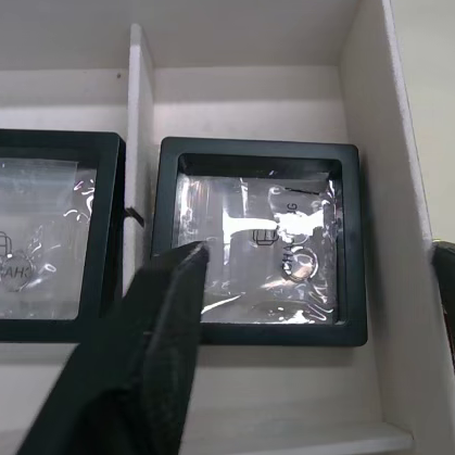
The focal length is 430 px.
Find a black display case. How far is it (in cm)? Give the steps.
Position in the image: (274, 205)
Edge pixels: (152, 240), (362, 243)
Apparent span = sqrt((362 - 152)^2 + (243 - 240)^2) = 210 px
Real span: about 6.4 cm
Distance = focal length * real span / apparent span = 430 * 6.4 / 210 = 13.1 cm
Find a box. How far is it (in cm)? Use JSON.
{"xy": [244, 46], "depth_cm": 16.0}
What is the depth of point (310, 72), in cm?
17.3
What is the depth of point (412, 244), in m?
0.102
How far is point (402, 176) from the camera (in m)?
0.117
